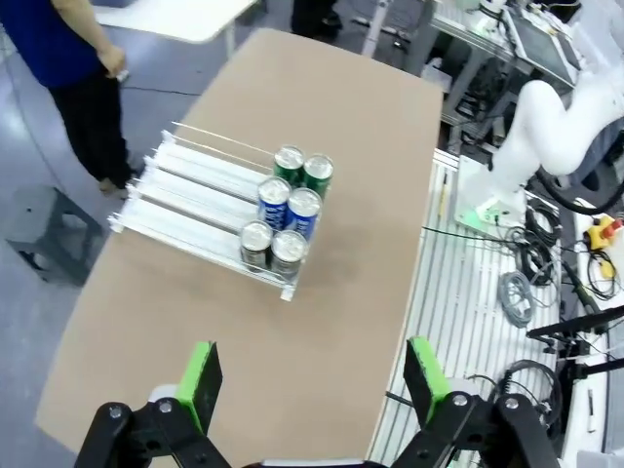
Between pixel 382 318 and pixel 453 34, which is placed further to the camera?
pixel 453 34

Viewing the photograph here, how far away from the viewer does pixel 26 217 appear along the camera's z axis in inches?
41.32

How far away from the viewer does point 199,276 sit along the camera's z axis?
62.1 cm

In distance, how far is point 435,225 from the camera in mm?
902

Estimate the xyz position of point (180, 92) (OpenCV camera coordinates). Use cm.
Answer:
(-83.1, -90.5, 196.1)

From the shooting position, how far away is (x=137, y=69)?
199.9 cm

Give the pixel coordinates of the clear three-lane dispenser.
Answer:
[195,190]

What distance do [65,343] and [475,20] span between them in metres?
2.053

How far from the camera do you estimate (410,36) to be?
242.0 cm

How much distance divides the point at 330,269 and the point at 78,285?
4.415 feet

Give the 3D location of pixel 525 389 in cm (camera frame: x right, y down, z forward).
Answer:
(55.1, 39.8, 74.0)

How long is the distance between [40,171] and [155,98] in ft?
2.758

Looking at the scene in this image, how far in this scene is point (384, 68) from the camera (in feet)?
3.082

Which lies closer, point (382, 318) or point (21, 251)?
point (382, 318)

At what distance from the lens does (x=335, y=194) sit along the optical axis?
735 millimetres

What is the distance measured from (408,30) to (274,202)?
270.7cm

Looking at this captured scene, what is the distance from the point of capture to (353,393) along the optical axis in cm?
57.8

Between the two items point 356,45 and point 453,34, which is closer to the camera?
point 453,34
